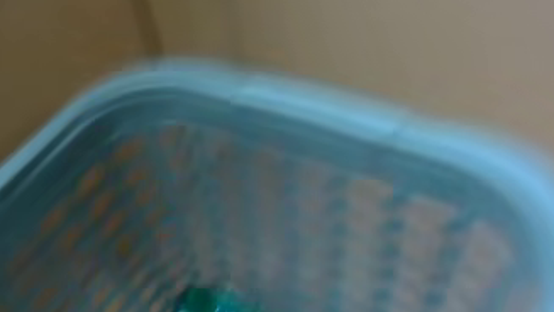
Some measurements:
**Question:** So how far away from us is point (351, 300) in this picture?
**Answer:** 41.6 centimeters.

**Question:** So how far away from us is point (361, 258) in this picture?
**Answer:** 38.0 centimeters.

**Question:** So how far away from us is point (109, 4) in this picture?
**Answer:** 48.9 centimeters.

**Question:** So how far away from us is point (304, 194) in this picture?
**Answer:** 37.3 centimeters.

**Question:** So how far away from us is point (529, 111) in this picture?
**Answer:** 52.1 centimeters.

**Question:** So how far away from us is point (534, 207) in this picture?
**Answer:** 26.5 centimeters.

